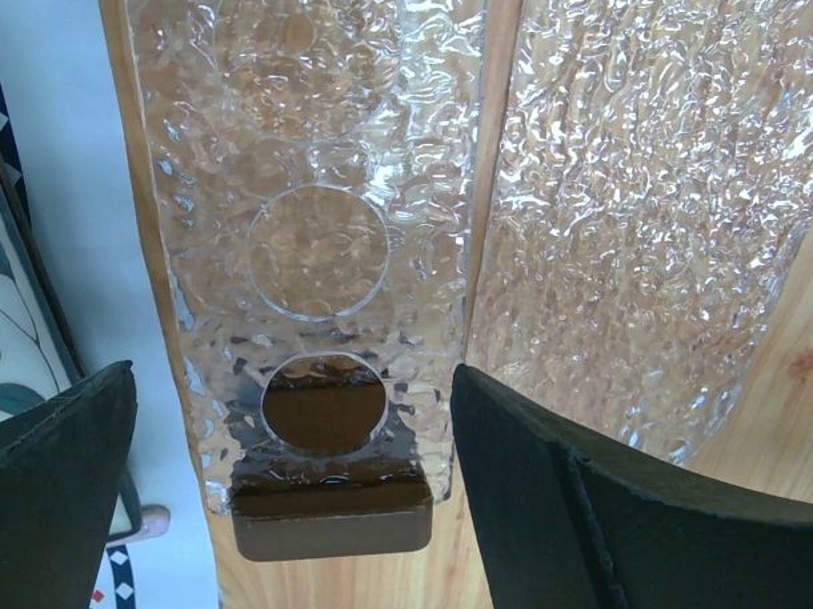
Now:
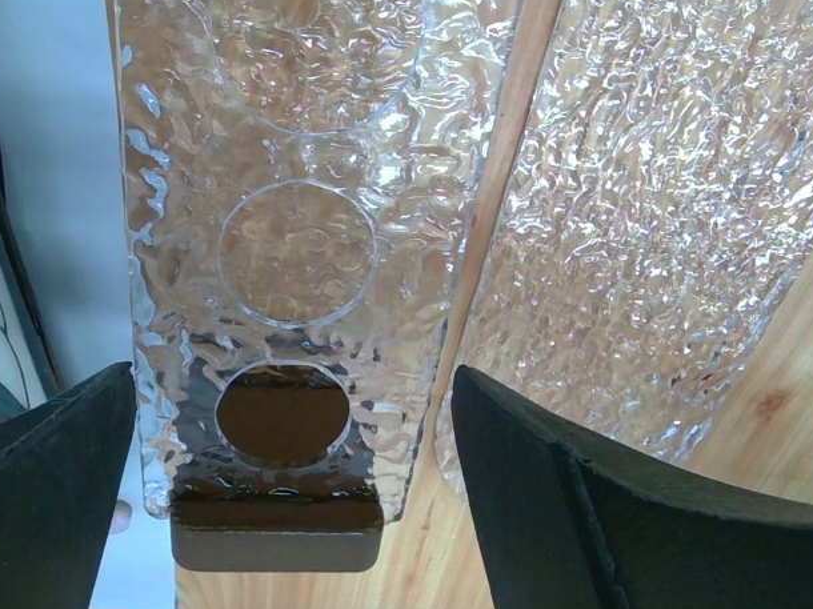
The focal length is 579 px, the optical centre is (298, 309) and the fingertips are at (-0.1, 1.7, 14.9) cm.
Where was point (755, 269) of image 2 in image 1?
[761, 225]
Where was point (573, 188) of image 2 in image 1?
[562, 161]
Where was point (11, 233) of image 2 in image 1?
[37, 252]
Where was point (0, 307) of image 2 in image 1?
[32, 321]
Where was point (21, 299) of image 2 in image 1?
[50, 312]
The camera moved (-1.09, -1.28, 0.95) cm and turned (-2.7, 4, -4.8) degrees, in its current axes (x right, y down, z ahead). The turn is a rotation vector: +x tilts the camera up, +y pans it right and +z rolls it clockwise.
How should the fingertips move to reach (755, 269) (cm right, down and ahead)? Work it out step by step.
In image 1: (761, 225)
Lens distortion: small
Without the rotation = (761, 225) rotated by (2.7, -4, 4.8) degrees = (707, 238)
Shift in x = 707 − 755 = -48 px
Pixels from centre = 707 − 298 = 409 px
Depth = (focal length × move right − pixels from centre × move ahead) ÷ shift = (579 × (-1.09) − 409 × 0.95) ÷ (-48) = (-631.11 − 388.55) ÷ (-48) = -1019.66 ÷ (-48) = 21.2 cm
Right of the camera ≈ 17.0 cm
Down from the camera ≈ -1.5 cm
From the fingertips = (right, down, depth) − fingertips = (17.0, -1.5, 21.2) − (-0.1, 1.7, 14.9) = (17.1, -3.2, 6.3) cm
If I closed now, would that point be between the fingertips? no
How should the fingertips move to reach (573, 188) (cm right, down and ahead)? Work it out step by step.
In image 1: (562, 161)
Lens distortion: small
Without the rotation = (562, 161) rotated by (2.7, -4, 4.8) degrees = (530, 157)
Shift in x = 530 − 573 = -43 px
Pixels from centre = 530 − 298 = 232 px
Depth = (focal length × move right − pixels from centre × move ahead) ÷ shift = (579 × (-1.09) − 232 × 0.95) ÷ (-43) = (-631.11 − 220.4) ÷ (-43) = -851.51 ÷ (-43) = 19.8 cm
Right of the camera = (x − centre x) × depth ÷ focal length = (573 − 298) × 19.8 ÷ 579 = 9.4 cm
Down from the camera = (y − centre y) × depth ÷ focal length = (188 − 309) × 19.8 ÷ 579 = -4.1 cm
From the fingertips = (right, down, depth) − fingertips = (9.4, -4.1, 19.8) − (-0.1, 1.7, 14.9) = (9.5, -5.8, 4.9) cm
If I closed now, would that point be between the fingertips? no
